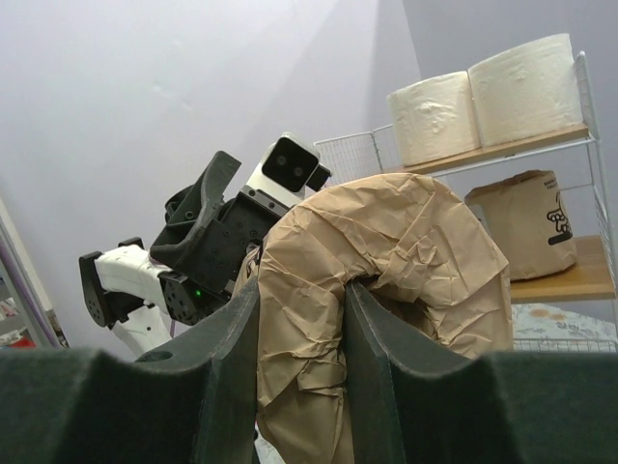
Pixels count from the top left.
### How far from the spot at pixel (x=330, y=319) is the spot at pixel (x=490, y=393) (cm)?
approximately 8.6cm

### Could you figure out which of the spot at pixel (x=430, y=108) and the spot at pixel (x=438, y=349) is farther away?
the spot at pixel (x=430, y=108)

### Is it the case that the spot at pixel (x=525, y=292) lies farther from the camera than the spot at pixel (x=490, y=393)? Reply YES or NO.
YES

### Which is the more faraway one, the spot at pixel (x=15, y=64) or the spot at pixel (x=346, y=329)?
the spot at pixel (x=15, y=64)

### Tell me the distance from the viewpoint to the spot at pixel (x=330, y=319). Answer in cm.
approximately 12.2cm

